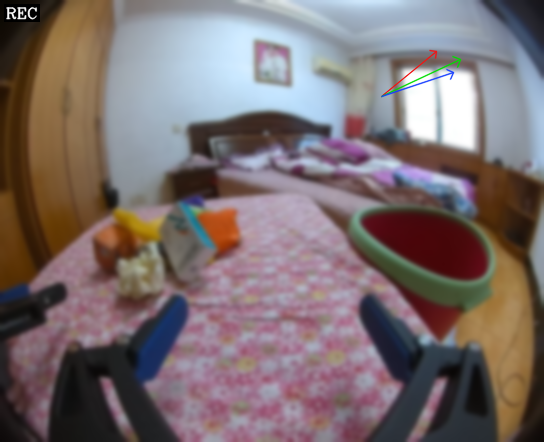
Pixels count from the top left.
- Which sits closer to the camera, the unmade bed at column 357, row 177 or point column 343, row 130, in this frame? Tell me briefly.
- I'd say the unmade bed at column 357, row 177.
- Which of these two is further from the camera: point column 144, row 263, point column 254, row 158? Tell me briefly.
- Point column 254, row 158 is further away.
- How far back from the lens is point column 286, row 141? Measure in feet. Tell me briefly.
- Maybe 8.1 feet.
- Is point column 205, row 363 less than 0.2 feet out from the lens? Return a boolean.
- false
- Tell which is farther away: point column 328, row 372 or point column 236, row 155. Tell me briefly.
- Point column 236, row 155 lies farther out.
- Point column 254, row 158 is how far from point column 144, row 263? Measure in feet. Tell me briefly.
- They're about 6.6 feet apart.
